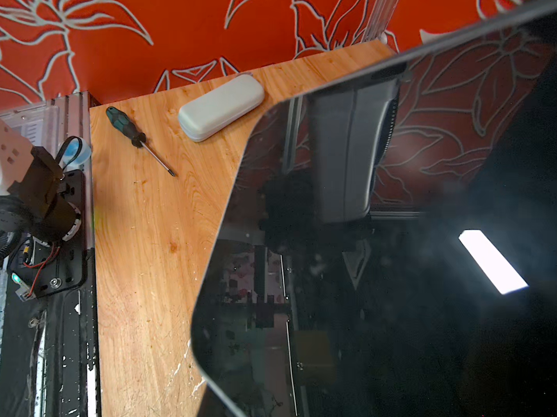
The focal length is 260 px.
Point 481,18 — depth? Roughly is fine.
53 cm.
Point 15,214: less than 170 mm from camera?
No.
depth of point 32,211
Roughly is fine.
27 cm.
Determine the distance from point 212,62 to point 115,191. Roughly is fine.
38 cm.
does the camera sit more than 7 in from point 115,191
Yes.
